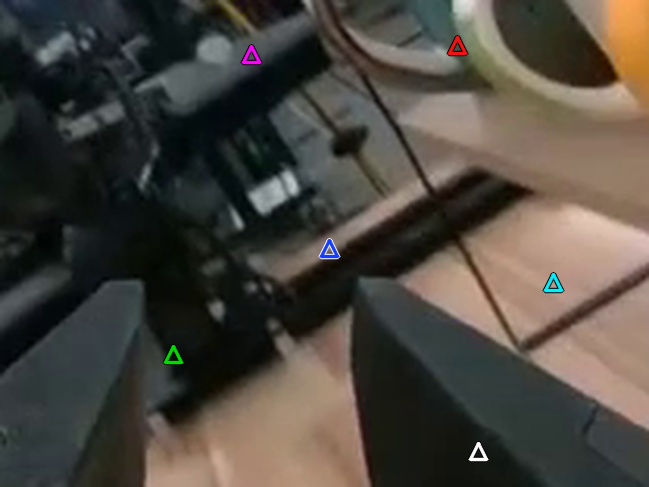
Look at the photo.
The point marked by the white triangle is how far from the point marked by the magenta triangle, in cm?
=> 115.9 cm
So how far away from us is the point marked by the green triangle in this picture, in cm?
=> 74.1 cm
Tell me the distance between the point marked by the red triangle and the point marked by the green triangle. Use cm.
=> 36.2 cm
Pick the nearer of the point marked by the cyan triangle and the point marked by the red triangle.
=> the point marked by the red triangle
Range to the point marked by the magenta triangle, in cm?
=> 120.8 cm
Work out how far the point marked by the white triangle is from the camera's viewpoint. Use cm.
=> 7.9 cm
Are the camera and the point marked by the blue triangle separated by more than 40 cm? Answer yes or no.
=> yes
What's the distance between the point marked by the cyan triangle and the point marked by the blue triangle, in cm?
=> 28.0 cm
